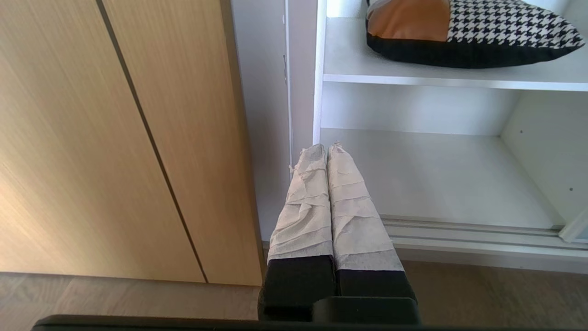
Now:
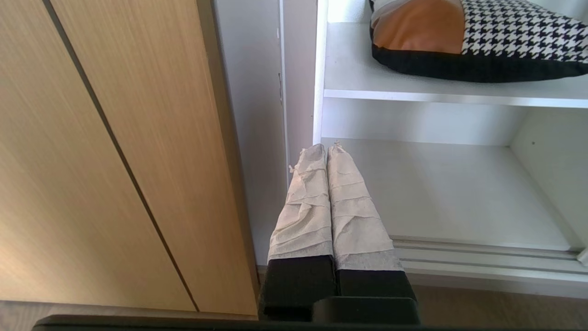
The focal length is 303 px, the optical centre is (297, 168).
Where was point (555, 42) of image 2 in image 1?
[529, 30]
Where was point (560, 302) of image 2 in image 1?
[543, 275]
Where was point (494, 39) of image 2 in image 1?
[476, 28]
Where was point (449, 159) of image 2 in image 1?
[442, 147]
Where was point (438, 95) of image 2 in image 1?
[427, 79]
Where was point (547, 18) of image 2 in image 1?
[523, 9]
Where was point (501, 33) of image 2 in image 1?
[482, 22]
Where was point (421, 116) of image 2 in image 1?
[415, 102]
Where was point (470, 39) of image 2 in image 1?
[455, 28]
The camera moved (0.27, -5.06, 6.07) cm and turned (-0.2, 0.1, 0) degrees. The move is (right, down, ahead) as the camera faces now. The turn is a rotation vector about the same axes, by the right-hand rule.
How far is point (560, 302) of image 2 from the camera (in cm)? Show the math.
Same point in image 1: (543, 275)
Lens distortion: small
With the camera's turn undone = (543, 275) rotated by (0.2, -0.1, 0) degrees = (542, 274)
Shift in y = 274 - 302 = -28 px
Pixels from centre = 274 - 168 = 106 px
Depth = (focal length * move down - pixels from centre * move ahead) / shift = (303 * (-5.06) - 106 * 6.07) / (-28) = (-1533.18 - 643.42) / (-28) = -2176.6 / (-28) = 77.7 cm
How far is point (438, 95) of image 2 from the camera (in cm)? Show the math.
Same point in image 1: (427, 79)
Lens distortion: small
With the camera's turn undone = (427, 79) rotated by (0.2, -0.1, 0) degrees = (427, 78)
Shift in y = 78 - 95 = -17 px
Pixels from centre = 78 - 168 = -90 px
Depth = (focal length * move down - pixels from centre * move ahead) / shift = (303 * (-5.06) - (-90) * 6.07) / (-17) = (-1533.18 - (-546.3)) / (-17) = -986.88 / (-17) = 58.1 cm
